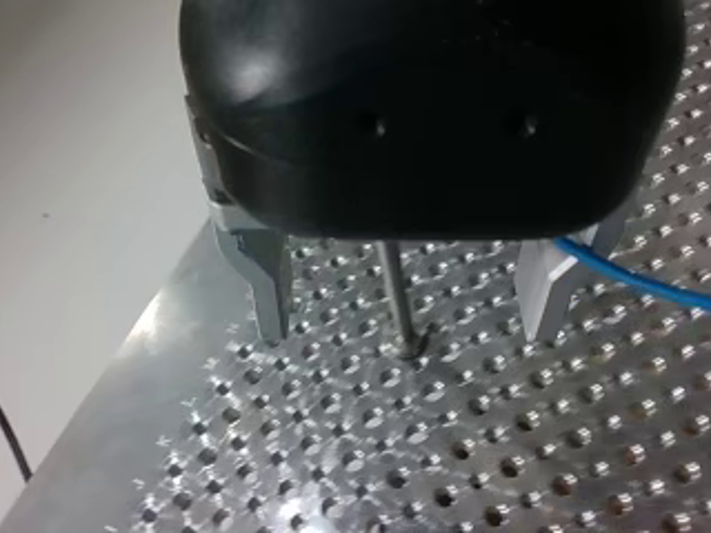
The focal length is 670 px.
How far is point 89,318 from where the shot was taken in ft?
4.093

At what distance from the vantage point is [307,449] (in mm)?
292

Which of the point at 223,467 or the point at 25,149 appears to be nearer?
the point at 223,467

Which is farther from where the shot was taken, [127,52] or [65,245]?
[127,52]

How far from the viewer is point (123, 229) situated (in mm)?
1364

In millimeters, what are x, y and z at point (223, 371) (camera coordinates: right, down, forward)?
(-62, 50, 316)

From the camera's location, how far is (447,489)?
267 mm

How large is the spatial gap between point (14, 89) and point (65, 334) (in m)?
0.809

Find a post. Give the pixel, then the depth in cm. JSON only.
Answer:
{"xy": [392, 285], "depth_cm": 27.0}

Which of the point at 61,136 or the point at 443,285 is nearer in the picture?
the point at 443,285

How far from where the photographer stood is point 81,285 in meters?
1.297

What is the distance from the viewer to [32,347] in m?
1.229

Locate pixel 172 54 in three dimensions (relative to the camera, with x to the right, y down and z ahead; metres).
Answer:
(-0.449, -0.519, 1.671)

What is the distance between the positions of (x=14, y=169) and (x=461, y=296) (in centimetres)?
148.2

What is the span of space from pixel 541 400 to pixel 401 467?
0.211ft

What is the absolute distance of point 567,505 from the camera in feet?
0.838

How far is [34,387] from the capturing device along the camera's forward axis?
1.177m

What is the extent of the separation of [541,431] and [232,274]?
0.171 m
